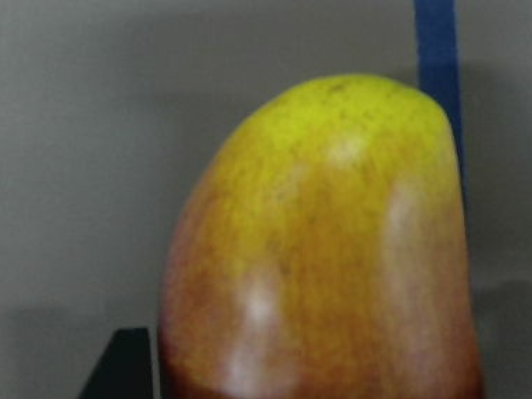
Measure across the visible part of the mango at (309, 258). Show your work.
Physical size ≈ 5.6 cm
Endpoints: (170, 258), (467, 258)
Size in the image = 467 − 170 = 297 px
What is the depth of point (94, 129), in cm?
15.9
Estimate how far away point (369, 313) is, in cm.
10.7
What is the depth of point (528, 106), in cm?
16.5
